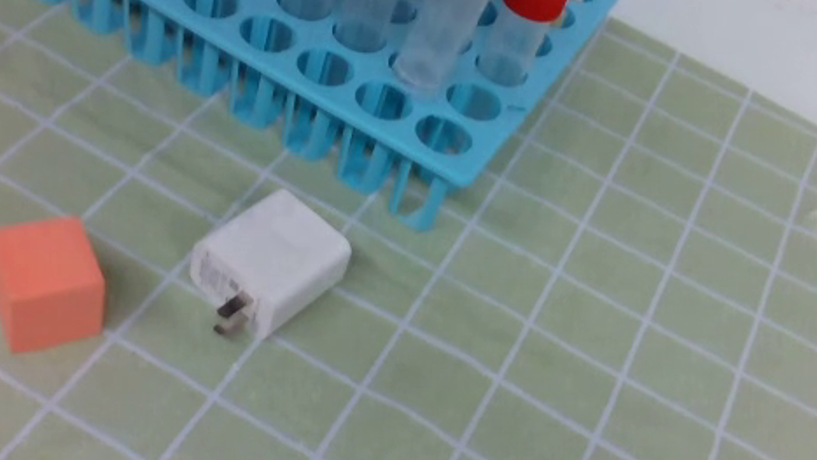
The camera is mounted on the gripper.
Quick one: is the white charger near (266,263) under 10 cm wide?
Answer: Yes
